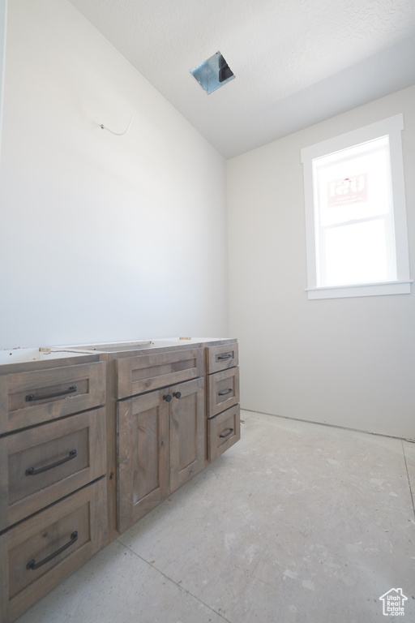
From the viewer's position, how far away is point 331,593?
2.91ft

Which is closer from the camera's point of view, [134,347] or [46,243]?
[46,243]

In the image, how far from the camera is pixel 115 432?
1035 mm

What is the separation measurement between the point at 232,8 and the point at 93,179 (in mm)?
1310

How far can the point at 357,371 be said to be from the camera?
89.1 inches

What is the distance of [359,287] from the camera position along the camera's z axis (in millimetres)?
2270

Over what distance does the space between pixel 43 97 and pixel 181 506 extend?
2194 mm

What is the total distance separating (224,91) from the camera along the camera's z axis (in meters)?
2.12

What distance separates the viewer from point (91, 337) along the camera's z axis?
5.04 ft

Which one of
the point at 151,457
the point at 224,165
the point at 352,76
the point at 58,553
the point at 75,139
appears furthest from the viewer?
the point at 224,165

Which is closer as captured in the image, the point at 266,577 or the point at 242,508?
the point at 266,577

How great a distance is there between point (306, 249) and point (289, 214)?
411 millimetres

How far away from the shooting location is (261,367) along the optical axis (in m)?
2.74

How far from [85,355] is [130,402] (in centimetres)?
29

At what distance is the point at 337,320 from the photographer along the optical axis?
2.37m

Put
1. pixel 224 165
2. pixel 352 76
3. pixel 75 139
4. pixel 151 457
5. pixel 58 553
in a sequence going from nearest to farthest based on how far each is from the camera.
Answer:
pixel 58 553 → pixel 151 457 → pixel 75 139 → pixel 352 76 → pixel 224 165

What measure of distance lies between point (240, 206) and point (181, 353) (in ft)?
7.12

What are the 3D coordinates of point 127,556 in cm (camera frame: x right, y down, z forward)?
(-31, 96, 103)

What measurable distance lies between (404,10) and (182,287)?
7.37 feet

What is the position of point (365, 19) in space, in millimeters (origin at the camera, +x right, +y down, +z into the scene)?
(974, -1805, 1622)

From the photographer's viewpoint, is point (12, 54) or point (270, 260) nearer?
point (12, 54)

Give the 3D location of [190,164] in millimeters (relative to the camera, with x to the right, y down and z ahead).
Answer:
(-163, -1373, 2451)

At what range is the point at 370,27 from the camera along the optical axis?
5.49 ft
